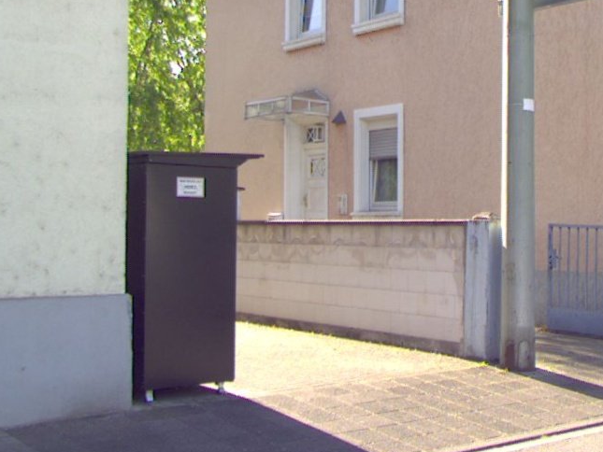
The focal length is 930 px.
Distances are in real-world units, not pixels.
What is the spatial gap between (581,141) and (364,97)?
15.9 feet

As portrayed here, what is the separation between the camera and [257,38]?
19524 mm

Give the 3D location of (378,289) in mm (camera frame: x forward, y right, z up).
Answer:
(11235, 940, -749)

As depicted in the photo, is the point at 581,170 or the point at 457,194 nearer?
the point at 581,170

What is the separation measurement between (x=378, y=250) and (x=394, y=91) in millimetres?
5501

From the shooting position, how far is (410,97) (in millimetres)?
15718

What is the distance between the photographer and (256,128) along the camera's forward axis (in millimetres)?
19581

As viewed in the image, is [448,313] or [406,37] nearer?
[448,313]

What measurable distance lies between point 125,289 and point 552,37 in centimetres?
845

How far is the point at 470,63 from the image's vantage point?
1468 cm

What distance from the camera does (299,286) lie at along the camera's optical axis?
12.6 m

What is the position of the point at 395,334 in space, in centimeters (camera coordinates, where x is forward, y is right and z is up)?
(1092, 113, -124)

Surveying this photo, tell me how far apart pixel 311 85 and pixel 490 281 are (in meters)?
8.94

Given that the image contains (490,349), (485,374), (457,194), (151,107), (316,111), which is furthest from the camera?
(151,107)

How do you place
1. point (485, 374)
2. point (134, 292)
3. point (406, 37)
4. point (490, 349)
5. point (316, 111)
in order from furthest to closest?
point (316, 111) > point (406, 37) > point (490, 349) > point (485, 374) > point (134, 292)

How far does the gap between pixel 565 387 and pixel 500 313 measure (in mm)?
1391

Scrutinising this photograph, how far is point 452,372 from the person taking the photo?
900cm

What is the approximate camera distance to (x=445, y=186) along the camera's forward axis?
15098mm

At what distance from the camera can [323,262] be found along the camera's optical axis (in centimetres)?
1212

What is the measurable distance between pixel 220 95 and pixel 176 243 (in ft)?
44.2

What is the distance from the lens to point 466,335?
32.9ft

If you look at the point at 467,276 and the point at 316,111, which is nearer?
the point at 467,276

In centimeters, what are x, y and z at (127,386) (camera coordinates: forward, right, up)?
(797, -146, -131)
